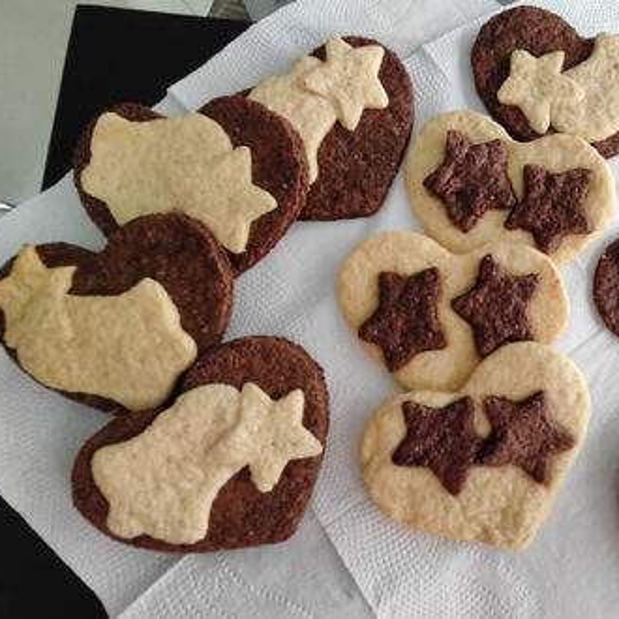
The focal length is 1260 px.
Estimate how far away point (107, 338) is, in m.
0.361
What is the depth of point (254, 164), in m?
0.379
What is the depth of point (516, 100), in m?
0.400
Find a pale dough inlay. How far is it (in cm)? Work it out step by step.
Position in the image: (199, 458)
Edges: (109, 505), (302, 406)
Span in pixels = sqrt((302 - 109)**2 + (505 - 406)**2) = 217 px
Real span ~ 6.1 cm
Depth = focal length * real span / span in pixels = 1260 * 6.1 / 217 = 35.4 cm
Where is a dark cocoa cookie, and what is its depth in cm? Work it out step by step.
Position in the image: (239, 490)
Edges: (111, 537), (323, 377)
Span in pixels = sqrt((323 - 111)**2 + (537 - 377)**2) = 266 px
Real span ~ 7.6 cm
Depth = focal length * real span / span in pixels = 1260 * 7.6 / 266 = 36.0 cm
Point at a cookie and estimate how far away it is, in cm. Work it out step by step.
Position in the image: (218, 443)
Edges: (92, 524), (325, 389)
Span in pixels = sqrt((325 - 92)**2 + (524 - 389)**2) = 269 px
Real span ~ 7.6 cm
Depth = focal length * real span / span in pixels = 1260 * 7.6 / 269 = 35.6 cm
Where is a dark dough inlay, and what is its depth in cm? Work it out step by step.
Position in the image: (406, 317)
Edges: (391, 370), (421, 271)
Span in pixels = sqrt((421 - 391)**2 + (370 - 271)**2) = 103 px
Real span ~ 3.1 cm
Depth = focal length * real span / span in pixels = 1260 * 3.1 / 103 = 37.9 cm
